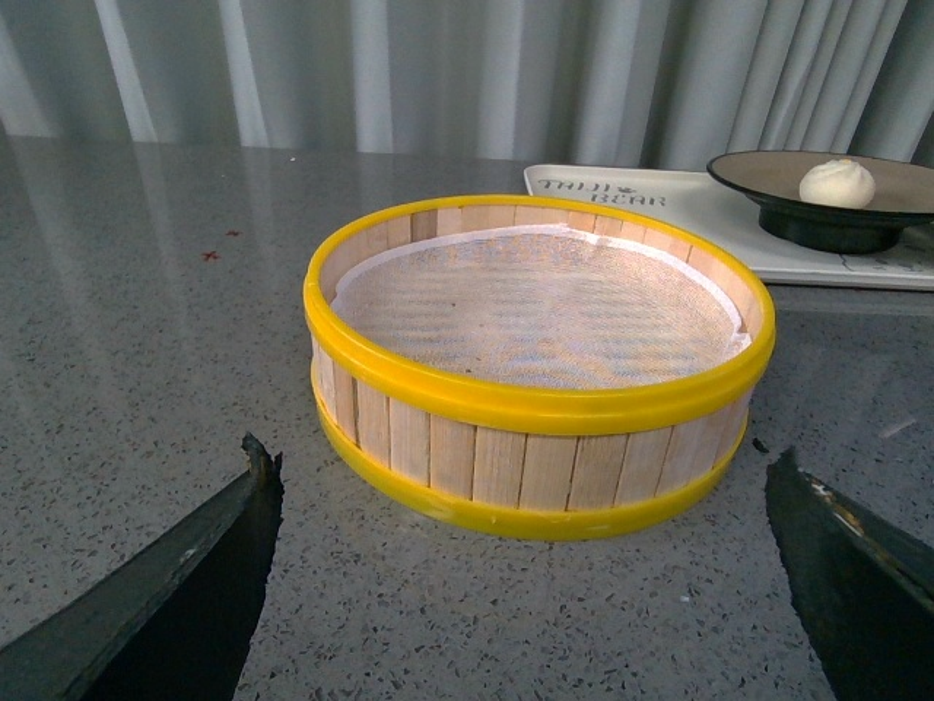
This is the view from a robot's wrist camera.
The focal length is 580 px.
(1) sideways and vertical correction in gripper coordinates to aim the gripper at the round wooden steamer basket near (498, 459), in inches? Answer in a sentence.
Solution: To line the gripper up with the round wooden steamer basket near (498, 459) in its own frame, it should move 0.1 in to the right and 2.5 in down.
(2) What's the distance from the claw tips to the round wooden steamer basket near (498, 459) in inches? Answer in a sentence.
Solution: The gap between the jaw tips and the round wooden steamer basket is about 4.0 in.
